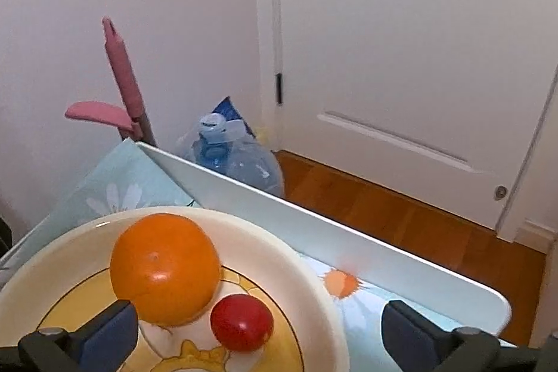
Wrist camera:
Reading the picture as a north-up map, is the small red fruit at 242,323 further south than the smaller orange at 166,263?
=> Yes.
If a horizontal line swept up the image from its bottom edge, which would it touch first, the smaller orange at 166,263 or the small red fruit at 242,323?
=> The small red fruit.
